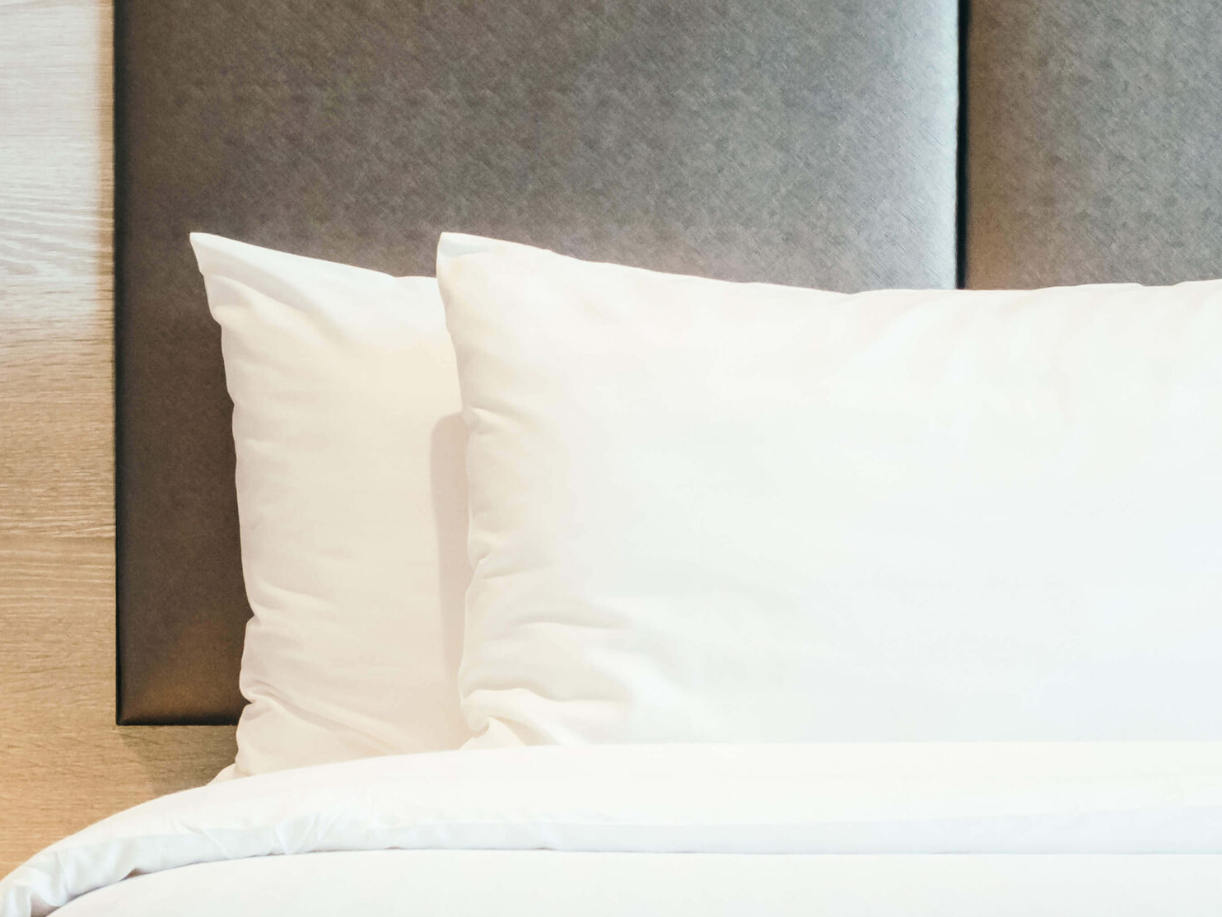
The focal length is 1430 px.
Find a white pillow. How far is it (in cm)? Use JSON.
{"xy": [342, 505], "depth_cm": 118.4}
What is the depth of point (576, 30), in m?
1.385
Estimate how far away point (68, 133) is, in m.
1.443
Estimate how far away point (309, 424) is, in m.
1.207
